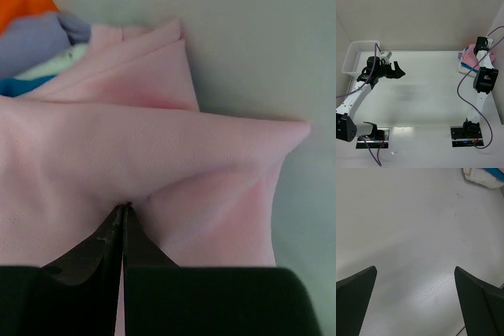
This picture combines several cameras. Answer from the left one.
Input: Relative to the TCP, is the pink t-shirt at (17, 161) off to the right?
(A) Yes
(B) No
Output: B
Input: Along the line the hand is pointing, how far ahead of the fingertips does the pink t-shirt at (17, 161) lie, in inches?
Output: 0.5 inches
